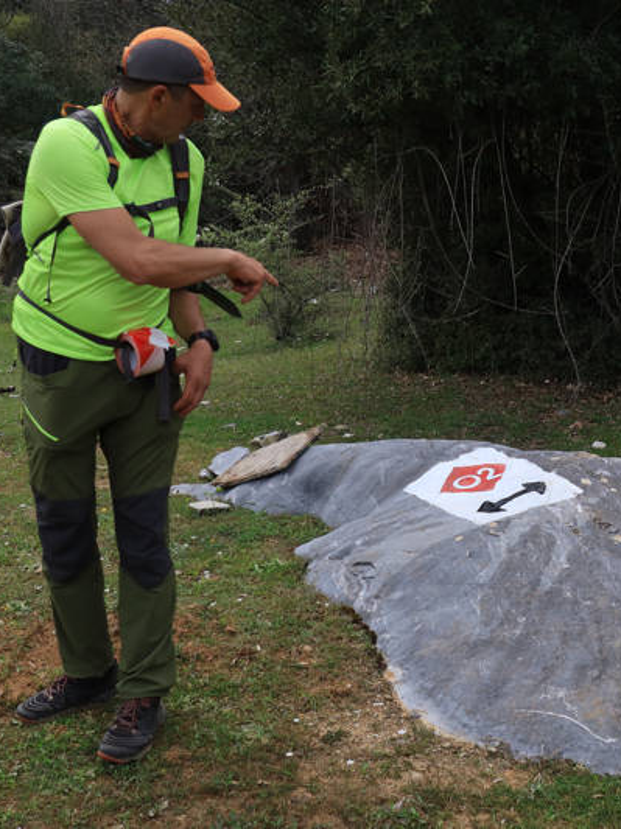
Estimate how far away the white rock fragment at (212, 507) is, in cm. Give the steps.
Edges: (187, 507), (231, 507)
Real span ≈ 28.6 cm
Span in pixels = 231 - 187 = 44 px
Focal length ≈ 940 px
Depth = focal length × real span / span in pixels = 940 × 28.6 / 44 = 611.0 cm
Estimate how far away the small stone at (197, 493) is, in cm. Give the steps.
Edges: (170, 493), (221, 493)
Real span ≈ 36.3 cm
Span in pixels = 221 - 170 = 51 px
Depth = focal length × real span / span in pixels = 940 × 36.3 / 51 = 669.1 cm
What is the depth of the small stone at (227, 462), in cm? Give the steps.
Edges: (209, 473), (244, 446)
Real span ≈ 34.6 cm
Span in pixels = √((244 - 209)² + (473 - 446)²) = 44 px
Depth = focal length × real span / span in pixels = 940 × 34.6 / 44 = 739.2 cm
